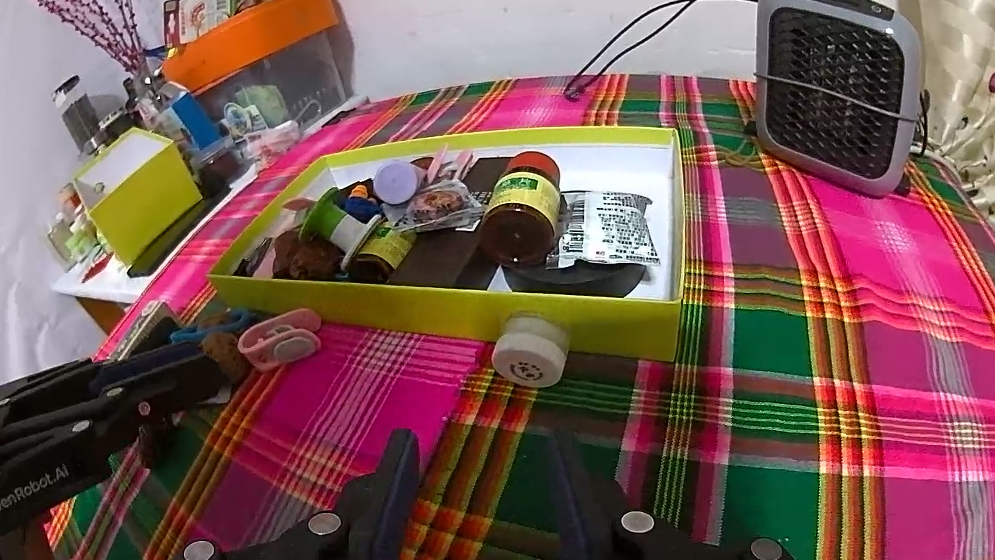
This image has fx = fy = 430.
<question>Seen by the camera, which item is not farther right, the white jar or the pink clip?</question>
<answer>the pink clip</answer>
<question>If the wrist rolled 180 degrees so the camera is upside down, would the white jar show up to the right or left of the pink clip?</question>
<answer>left</answer>
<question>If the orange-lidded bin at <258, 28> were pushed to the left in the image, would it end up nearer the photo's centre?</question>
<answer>no</answer>
